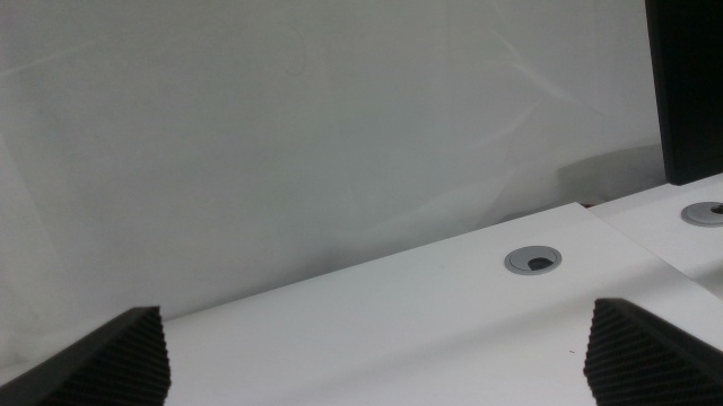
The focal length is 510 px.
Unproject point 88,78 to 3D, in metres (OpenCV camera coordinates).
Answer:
(-0.263, -0.127, 0.510)

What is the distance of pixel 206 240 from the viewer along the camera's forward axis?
23.19 inches

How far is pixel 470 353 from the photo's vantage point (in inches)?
16.20

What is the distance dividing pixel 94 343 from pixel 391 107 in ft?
1.678

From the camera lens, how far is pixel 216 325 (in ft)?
1.841

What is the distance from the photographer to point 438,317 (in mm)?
467

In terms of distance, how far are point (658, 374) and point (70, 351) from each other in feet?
0.355

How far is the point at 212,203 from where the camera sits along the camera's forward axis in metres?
0.576

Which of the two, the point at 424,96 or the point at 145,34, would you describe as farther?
the point at 424,96

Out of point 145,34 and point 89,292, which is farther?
point 89,292

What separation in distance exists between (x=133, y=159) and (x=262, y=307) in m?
0.211

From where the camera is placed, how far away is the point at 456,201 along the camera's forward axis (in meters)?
0.636

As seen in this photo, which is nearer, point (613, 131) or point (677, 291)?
point (677, 291)

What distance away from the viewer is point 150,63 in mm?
517

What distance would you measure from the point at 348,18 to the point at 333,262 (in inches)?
11.14

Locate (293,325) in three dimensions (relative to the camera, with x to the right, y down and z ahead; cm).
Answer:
(-6.1, 12.2, 52.0)

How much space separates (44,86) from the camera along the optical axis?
0.505 metres

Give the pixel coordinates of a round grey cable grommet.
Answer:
(537,259)
